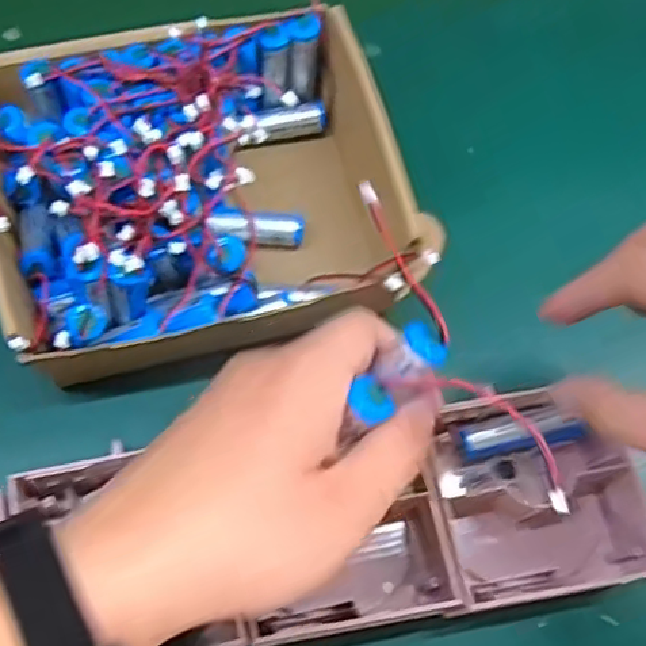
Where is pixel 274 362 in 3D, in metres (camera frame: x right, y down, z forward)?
(-0.018, 0.014, 0.274)

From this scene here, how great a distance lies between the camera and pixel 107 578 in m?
0.23

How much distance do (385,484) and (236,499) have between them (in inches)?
2.15

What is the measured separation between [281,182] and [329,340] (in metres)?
0.24

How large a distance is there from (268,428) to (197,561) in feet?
0.17

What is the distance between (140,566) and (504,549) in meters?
0.25

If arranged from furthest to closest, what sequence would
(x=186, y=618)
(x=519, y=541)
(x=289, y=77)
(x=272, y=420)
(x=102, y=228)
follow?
(x=289, y=77) > (x=519, y=541) > (x=102, y=228) > (x=272, y=420) > (x=186, y=618)

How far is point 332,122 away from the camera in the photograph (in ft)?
1.62

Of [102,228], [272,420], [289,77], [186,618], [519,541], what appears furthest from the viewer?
[289,77]

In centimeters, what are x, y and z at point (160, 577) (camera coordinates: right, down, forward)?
(-5.1, 8.0, 23.4)

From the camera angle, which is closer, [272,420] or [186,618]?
[186,618]

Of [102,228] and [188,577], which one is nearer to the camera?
[188,577]

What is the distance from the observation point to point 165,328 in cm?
39.7

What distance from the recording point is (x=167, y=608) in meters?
0.23

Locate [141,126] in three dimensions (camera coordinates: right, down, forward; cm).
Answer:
(-9.5, -10.1, 39.9)

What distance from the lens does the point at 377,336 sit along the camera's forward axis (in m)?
0.31

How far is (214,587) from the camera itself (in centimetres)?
24.0

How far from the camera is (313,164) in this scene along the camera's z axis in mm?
504

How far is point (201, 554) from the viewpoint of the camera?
241 millimetres

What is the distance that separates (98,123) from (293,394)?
0.23m

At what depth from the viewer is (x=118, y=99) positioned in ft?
1.38

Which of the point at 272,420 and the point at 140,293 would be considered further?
the point at 140,293

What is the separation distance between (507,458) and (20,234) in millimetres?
297
